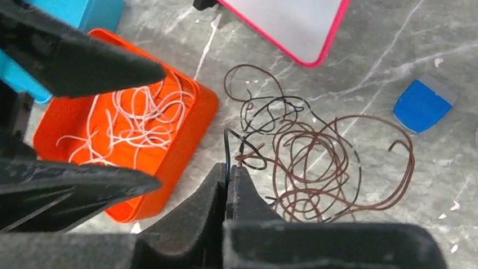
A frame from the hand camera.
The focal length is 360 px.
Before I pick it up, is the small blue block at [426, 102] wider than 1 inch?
Yes
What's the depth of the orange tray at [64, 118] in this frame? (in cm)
48
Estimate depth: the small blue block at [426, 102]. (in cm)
35
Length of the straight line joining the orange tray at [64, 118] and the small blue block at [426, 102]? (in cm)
45
